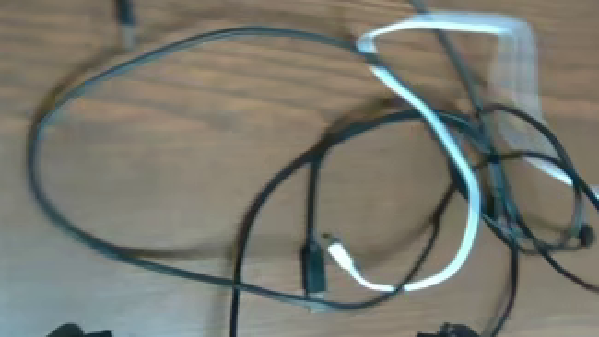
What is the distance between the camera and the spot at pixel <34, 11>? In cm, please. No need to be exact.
About 33cm
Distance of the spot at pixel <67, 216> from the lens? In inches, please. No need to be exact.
About 13in
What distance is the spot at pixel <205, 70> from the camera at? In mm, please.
About 374mm
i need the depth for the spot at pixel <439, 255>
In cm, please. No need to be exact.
About 45cm
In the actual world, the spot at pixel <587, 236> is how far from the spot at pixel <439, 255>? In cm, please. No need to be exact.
About 15cm
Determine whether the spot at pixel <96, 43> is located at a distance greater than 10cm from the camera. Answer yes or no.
Yes
